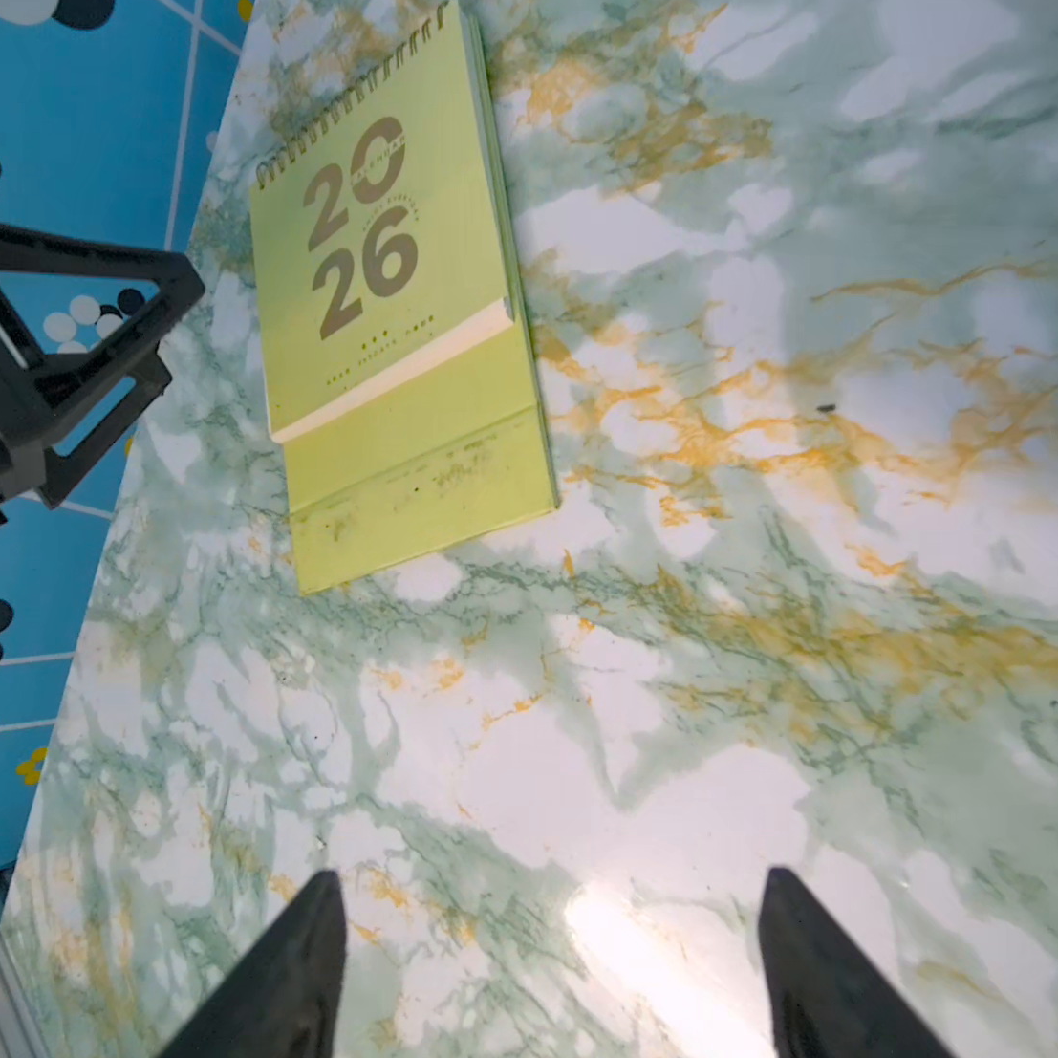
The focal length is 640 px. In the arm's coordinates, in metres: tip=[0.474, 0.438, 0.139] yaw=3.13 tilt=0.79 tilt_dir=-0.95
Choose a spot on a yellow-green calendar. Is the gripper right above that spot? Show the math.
Yellow-green calendar: at (399, 368)
Where the gripper would land: (739, 775)
Gap right in the picture ≈ -0.139 m
Gap up in the picture ≈ 0.148 m
Picture right, in the arm's axes = (cos(yaw), sin(yaw)) = (cos(3.13), sin(3.13)) = (-1.000, 0.012)
Picture up, in the arm's axes = (-sin(yaw), cos(yaw)) = (-0.012, -1.000)
Move = gap right · picture right + gap up · picture up = -0.139 · (-1.000, 0.012) + 0.148 · (-0.012, -1.000) = (0.137, -0.150) m
New position = tip + move = (0.474, 0.438) + (0.137, -0.150) = (0.611, 0.288) m
Length of the move = √(0.137² + (-0.150)²) = 0.203 m
Lined up (within 0.02 m)? 0.203 ≥ 0.02, so no
